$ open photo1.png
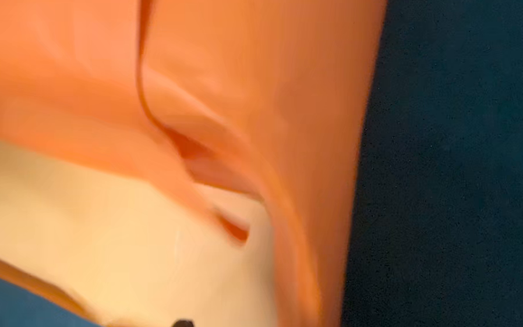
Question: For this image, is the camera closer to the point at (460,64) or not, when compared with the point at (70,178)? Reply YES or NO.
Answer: YES

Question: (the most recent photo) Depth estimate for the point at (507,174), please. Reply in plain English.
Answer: Estimated at 11.1 cm.

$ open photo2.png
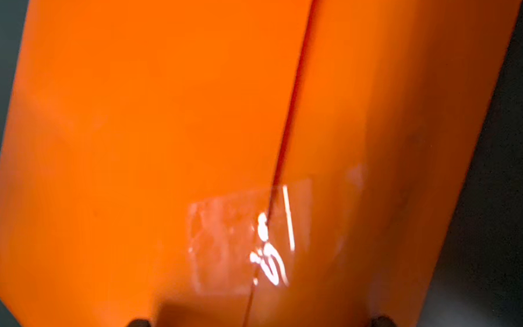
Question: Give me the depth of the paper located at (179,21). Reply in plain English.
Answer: That's 9.1 cm.

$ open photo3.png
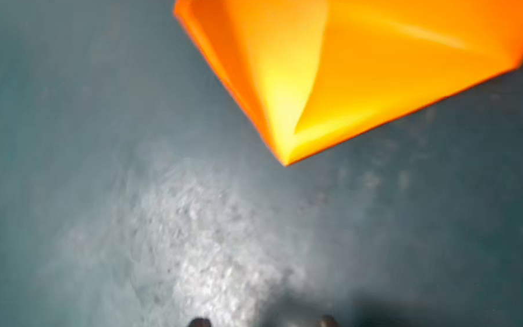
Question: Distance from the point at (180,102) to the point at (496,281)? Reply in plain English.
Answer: That's roughly 10.6 cm.

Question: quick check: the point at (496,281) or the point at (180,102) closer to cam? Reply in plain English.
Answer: That's the point at (496,281).

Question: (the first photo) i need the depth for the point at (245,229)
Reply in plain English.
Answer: Approximately 12.5 cm.

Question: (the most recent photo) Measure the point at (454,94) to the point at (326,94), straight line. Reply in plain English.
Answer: ~3.5 cm

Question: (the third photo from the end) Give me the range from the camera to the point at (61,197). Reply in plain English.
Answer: About 14.2 cm.

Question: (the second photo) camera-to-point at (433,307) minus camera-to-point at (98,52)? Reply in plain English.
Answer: Roughly 3.1 cm farther from the camera.

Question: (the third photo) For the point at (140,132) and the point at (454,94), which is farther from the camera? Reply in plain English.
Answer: Probably the point at (140,132).

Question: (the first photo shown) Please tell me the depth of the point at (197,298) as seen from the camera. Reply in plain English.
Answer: It's about 13.2 cm away.

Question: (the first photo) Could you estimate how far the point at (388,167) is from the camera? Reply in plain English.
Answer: Depth: 12.0 cm.

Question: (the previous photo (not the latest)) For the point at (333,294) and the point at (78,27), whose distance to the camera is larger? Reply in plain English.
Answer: The point at (78,27) is the farther one.

